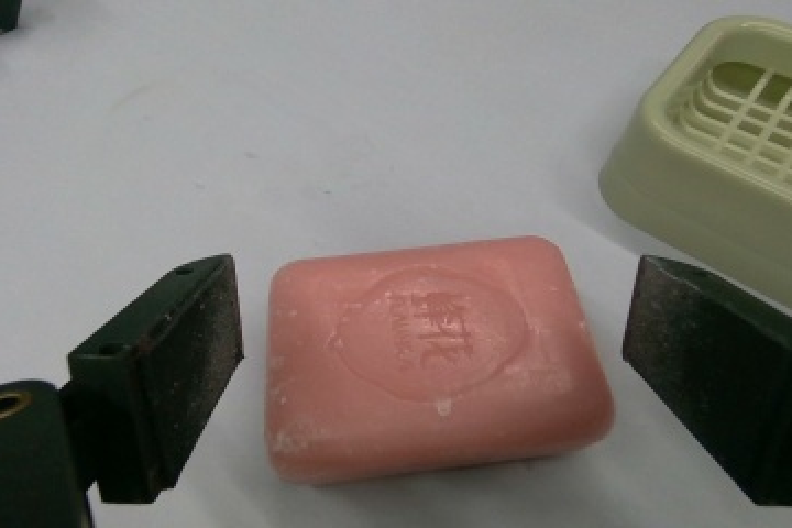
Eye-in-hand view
I'm curious how wide the pink soap bar near (434, 368) is. Answer in mm. Format: JSON

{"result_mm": 51}

Of the two, the soap dish near (731, 170) and the pink soap bar near (434, 368), which is closest to the camera? Format: JSON

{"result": "pink soap bar"}

Compute the real length of the pink soap bar near (434, 368). Answer in mm. Format: JSON

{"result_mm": 75}

